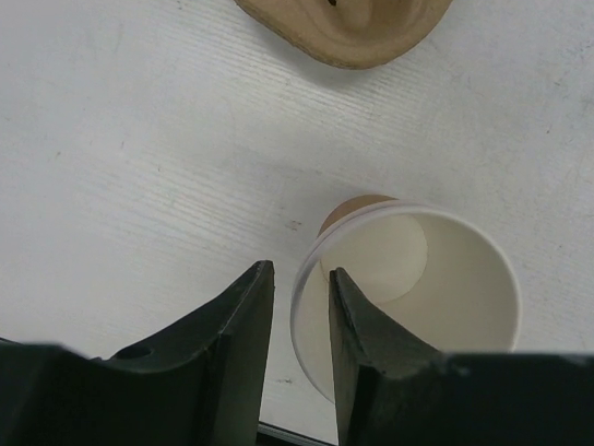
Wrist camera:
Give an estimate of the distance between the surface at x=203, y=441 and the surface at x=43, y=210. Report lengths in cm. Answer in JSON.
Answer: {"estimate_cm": 24.5}
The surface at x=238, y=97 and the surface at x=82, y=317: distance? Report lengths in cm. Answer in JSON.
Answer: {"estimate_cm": 17.1}
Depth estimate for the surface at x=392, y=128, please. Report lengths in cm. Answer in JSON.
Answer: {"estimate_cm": 24.4}
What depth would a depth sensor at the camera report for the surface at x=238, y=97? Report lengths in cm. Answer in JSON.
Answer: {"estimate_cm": 24.3}
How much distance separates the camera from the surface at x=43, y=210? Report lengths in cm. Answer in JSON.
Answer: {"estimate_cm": 26.2}
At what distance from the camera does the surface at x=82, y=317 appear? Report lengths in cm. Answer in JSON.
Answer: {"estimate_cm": 27.8}
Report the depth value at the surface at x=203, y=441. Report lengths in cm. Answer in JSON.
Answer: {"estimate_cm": 6.4}
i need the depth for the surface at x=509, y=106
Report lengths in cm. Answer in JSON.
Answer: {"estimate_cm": 23.9}
